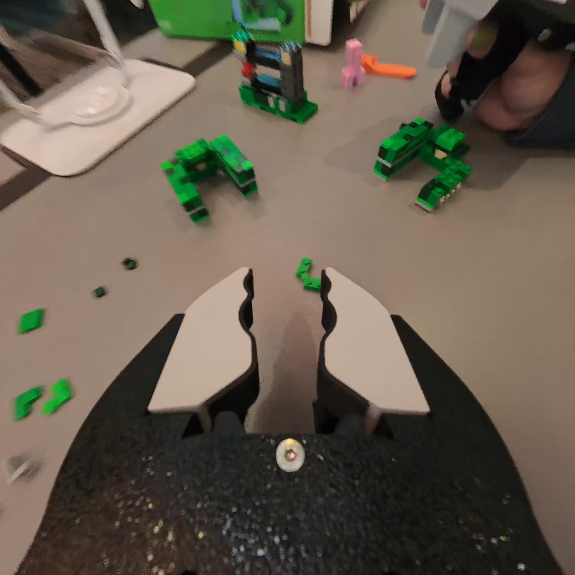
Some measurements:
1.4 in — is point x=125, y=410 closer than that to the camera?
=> No
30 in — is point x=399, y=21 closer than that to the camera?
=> Yes
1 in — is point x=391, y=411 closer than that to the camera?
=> No
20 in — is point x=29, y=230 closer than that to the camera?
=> Yes
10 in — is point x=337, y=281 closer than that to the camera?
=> Yes
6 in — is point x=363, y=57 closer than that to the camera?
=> No
